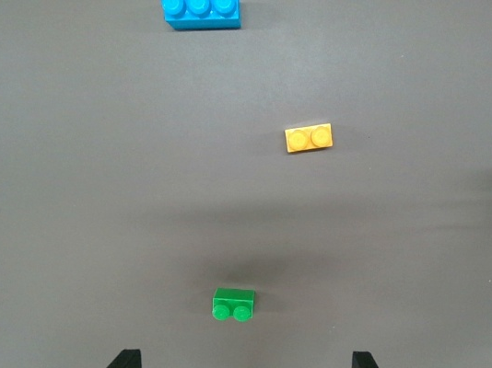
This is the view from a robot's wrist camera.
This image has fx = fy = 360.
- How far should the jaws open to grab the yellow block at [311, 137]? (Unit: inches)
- 1.2 in
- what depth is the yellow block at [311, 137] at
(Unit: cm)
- 48.4 cm
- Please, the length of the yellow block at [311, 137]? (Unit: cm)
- 6.0 cm
